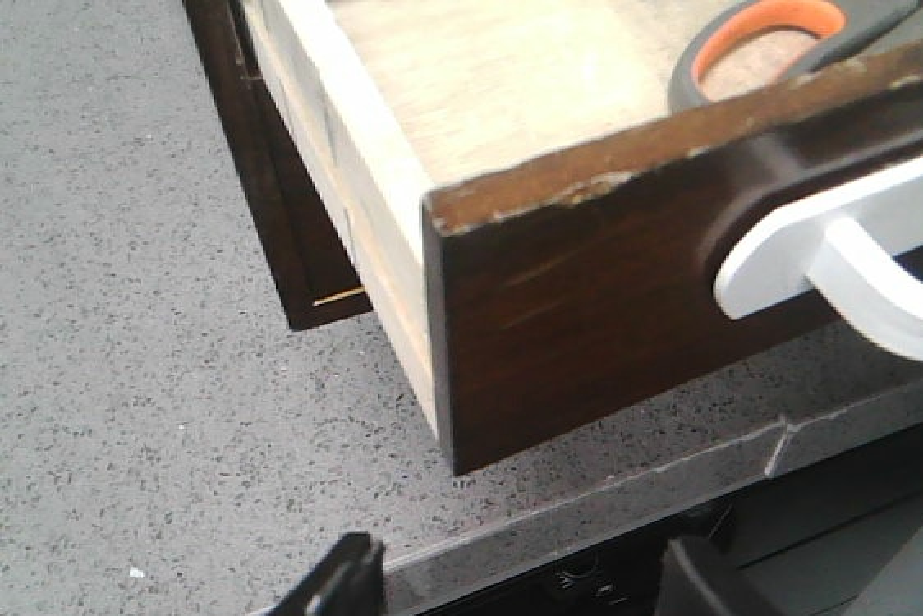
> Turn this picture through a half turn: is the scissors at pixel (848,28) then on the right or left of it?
left
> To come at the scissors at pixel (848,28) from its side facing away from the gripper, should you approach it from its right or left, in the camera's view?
right
